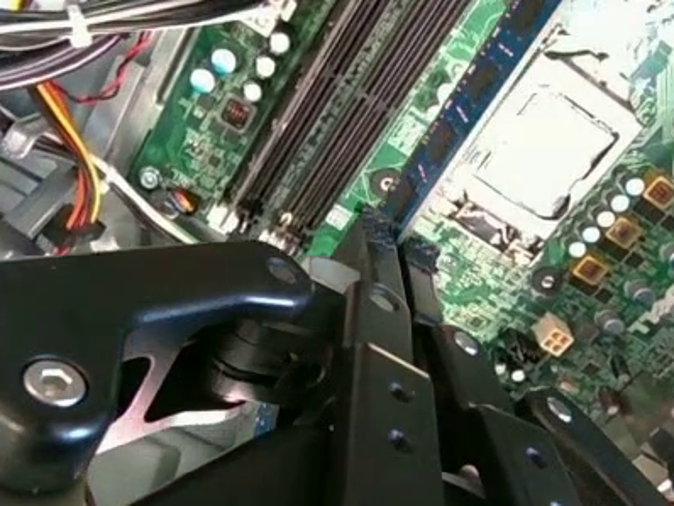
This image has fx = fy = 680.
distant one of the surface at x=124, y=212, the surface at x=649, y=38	surface at x=124, y=212
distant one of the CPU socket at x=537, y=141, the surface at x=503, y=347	surface at x=503, y=347
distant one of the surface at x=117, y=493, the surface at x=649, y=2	surface at x=117, y=493
